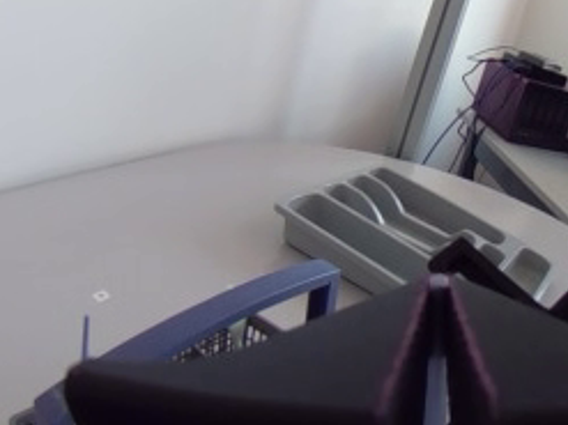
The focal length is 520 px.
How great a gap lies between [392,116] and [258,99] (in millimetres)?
609

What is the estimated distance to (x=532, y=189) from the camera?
1.166 metres

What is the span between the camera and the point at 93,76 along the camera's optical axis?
29.36 inches

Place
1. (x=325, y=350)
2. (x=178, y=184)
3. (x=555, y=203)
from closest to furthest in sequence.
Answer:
1. (x=325, y=350)
2. (x=178, y=184)
3. (x=555, y=203)

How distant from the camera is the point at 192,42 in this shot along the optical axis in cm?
86.0

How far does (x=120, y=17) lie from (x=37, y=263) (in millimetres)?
378

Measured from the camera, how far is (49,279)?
570 mm

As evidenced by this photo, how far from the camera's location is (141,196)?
774mm

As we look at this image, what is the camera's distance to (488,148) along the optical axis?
4.727 feet

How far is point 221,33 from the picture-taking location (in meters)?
0.897

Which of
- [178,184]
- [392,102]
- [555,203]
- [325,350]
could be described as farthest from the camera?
[392,102]

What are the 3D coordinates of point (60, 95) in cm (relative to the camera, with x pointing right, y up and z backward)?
(-34.2, 15.8, -71.9)

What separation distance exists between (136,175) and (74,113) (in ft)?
0.464

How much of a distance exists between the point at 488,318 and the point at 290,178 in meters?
0.857

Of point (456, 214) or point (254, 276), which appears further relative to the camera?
point (456, 214)

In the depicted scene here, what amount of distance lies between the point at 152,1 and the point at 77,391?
2.646ft

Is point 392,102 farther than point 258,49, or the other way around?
point 392,102

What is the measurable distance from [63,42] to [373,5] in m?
0.784

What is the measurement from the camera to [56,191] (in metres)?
0.729

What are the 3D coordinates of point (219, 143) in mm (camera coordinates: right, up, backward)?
(-127, 129, -1004)

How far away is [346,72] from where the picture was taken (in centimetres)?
123.9

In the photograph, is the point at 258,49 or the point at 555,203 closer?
the point at 258,49

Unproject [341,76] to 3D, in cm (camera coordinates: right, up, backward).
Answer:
(13.4, 32.9, -123.5)
